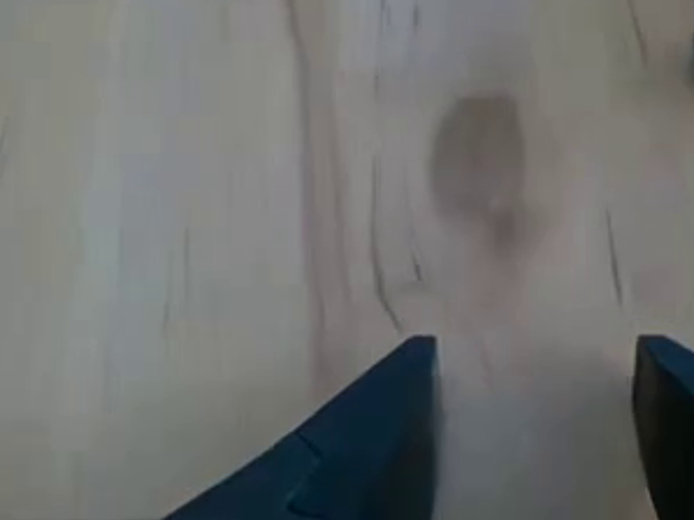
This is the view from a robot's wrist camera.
Prompt: Distance of the spot at (472, 189) from the lens? Use millimetres.
Response: Approximately 128 millimeters

Prompt: Does the spot at (590, 214) sit beyond the 55 millimeters mark from the camera? (Y/N)
Response: Y

Prompt: What's the straight distance from the spot at (56, 356) over to the spot at (472, 189)? Use millimetres.
Response: Approximately 71 millimeters

Prompt: Checking: how far is the spot at (56, 356) from my camera right now? Use millimetres.
Response: Approximately 124 millimeters

